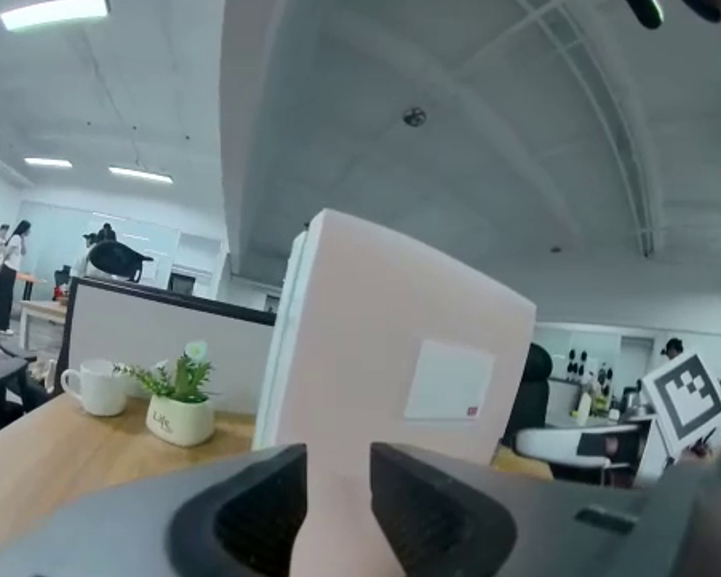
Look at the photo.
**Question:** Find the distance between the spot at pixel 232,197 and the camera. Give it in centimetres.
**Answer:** 233.9cm

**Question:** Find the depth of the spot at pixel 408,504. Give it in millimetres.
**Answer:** 69mm

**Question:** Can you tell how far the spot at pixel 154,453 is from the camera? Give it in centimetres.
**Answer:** 23.9cm

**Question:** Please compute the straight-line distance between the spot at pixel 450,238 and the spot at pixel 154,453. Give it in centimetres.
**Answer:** 522.3cm

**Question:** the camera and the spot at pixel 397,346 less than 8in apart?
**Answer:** yes

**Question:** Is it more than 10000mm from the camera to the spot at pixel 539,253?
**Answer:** no

